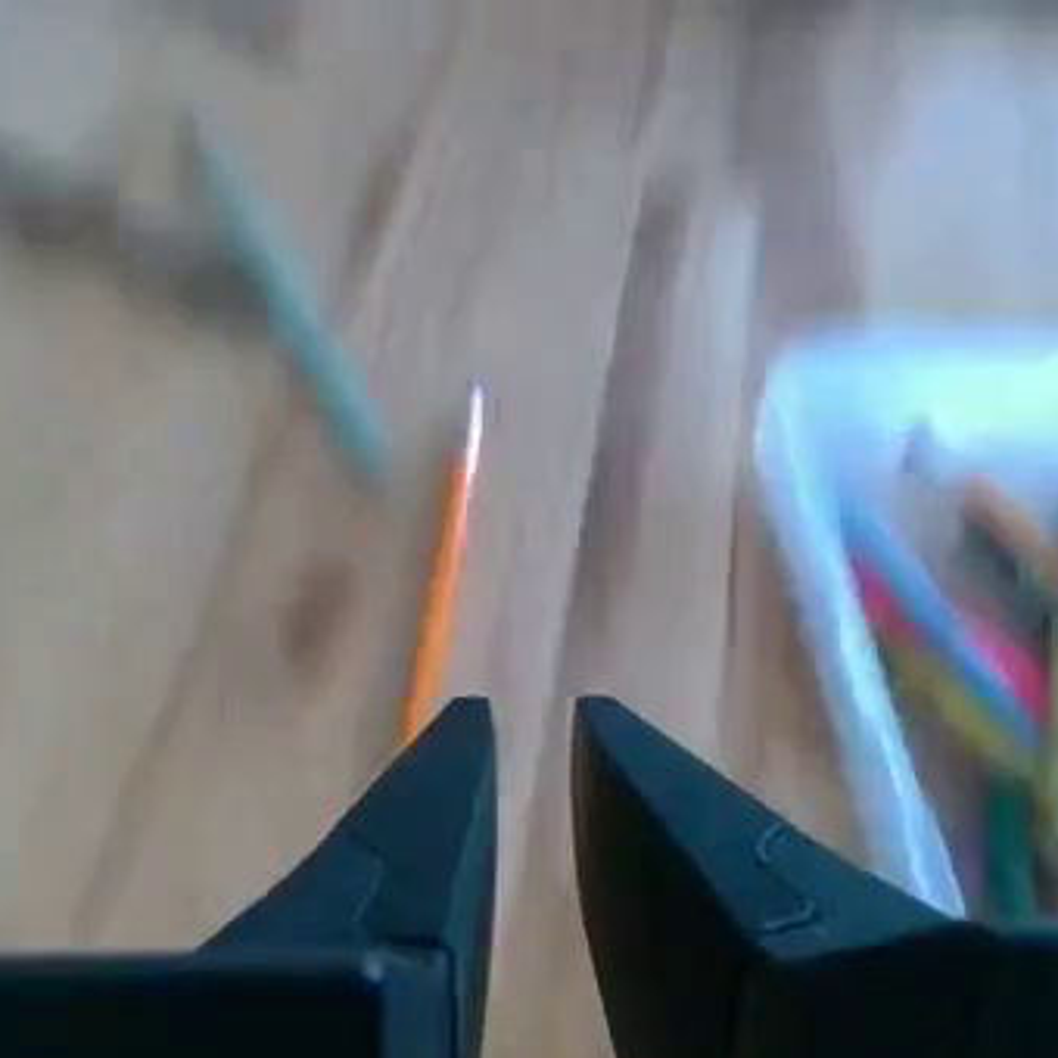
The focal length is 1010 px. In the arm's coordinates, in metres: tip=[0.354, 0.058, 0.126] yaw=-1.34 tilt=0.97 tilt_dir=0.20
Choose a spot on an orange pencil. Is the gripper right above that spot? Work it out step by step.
Orange pencil: pixel (446, 577)
Where the gripper would land: (452, 1001)
Error right in the picture ≈ -0.001 m
Error up in the picture ≈ 0.108 m
Picture right, in the arm's axes = (cos(yaw), sin(yaw)) = (cos(-1.34), sin(-1.34)) = (0.229, -0.973)
Picture up, in the arm's axes = (-sin(yaw), cos(yaw)) = (0.973, 0.229)
Move = error right × picture right + error up × picture up = -0.001 × (0.229, -0.973) + 0.108 × (0.973, 0.229) = (0.105, 0.026) m
Goal = tip + move = (0.354, 0.058) + (0.105, 0.026) = (0.459, 0.084) m
Distance to move = √(0.105² + 0.026²) = 0.108 m
Lined up (within 0.02 m)? 0.108 ≥ 0.02, so no
